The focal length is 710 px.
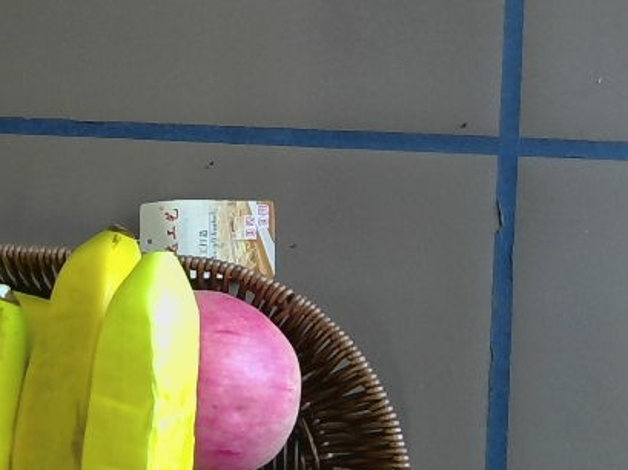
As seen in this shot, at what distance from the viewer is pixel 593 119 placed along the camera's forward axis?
1.231ft

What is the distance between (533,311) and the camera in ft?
1.188

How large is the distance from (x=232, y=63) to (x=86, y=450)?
0.227 m

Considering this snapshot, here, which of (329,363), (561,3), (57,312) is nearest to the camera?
(57,312)

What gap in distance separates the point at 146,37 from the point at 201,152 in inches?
2.99

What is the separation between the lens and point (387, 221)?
37.5 cm

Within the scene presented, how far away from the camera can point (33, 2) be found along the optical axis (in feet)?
1.353

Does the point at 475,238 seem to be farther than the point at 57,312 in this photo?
Yes

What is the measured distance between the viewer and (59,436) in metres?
0.268

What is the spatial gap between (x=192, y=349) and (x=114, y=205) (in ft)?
0.489

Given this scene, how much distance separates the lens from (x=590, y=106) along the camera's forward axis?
37.6 cm

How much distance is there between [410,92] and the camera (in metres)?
0.385

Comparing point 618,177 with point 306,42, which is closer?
point 618,177

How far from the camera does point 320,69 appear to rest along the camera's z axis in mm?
392

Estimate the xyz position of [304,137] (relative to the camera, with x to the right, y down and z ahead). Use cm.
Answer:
(-0.5, -5.3, 38.6)

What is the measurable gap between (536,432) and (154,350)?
0.667 feet

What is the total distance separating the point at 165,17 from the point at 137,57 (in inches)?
1.10

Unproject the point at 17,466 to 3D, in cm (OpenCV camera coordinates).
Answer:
(-11.7, 9.1, 27.4)

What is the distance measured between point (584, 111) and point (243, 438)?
242 mm

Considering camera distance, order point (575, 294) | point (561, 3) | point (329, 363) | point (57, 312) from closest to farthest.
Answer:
point (57, 312) < point (329, 363) < point (575, 294) < point (561, 3)

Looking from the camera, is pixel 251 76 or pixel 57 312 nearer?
pixel 57 312

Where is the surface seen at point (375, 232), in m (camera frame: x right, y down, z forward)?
(0.032, -0.001, 0.375)

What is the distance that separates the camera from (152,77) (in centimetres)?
39.9
